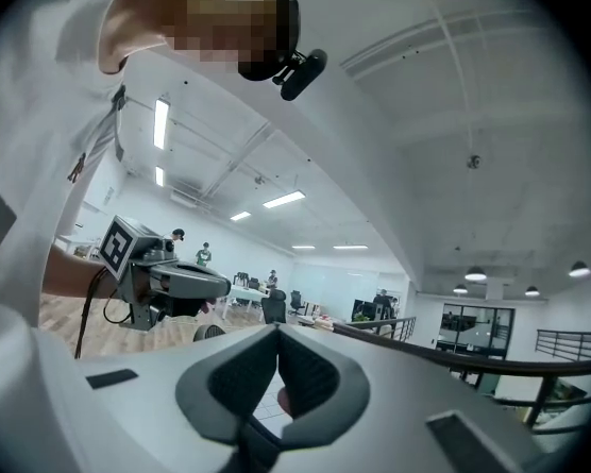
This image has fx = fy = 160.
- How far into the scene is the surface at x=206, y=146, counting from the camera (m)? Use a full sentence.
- From where the picture was taken, the surface at x=206, y=146 is about 2.82 m away.
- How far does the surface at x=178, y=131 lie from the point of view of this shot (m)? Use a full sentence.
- The distance from the camera to the surface at x=178, y=131 is 2.41 m.
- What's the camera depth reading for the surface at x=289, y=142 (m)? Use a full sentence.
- The surface at x=289, y=142 lies at roughly 2.67 m from the camera.
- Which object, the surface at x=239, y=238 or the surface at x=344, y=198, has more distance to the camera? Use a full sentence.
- In this photo, of the surface at x=239, y=238 and the surface at x=344, y=198, the more distant one is the surface at x=239, y=238.
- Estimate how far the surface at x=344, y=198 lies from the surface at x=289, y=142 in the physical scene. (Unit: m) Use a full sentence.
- The straight-line distance between the surface at x=289, y=142 and the surface at x=344, y=198 is 1.97 m.
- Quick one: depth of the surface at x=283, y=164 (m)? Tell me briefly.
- The camera depth at the surface at x=283, y=164 is 3.26 m.
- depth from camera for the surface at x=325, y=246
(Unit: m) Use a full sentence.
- Looking through the camera, the surface at x=325, y=246 is about 5.92 m away.
